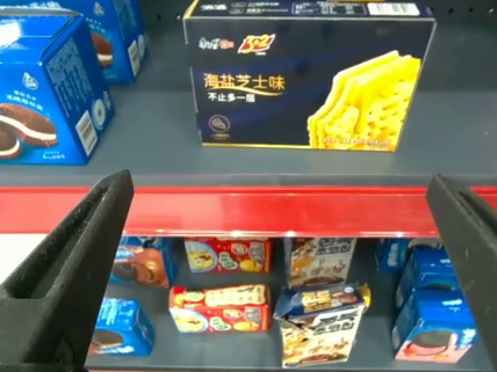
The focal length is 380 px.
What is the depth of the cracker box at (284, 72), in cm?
25.6
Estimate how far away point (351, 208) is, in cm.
28.5
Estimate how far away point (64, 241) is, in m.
0.095
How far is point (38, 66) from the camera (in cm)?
24.8
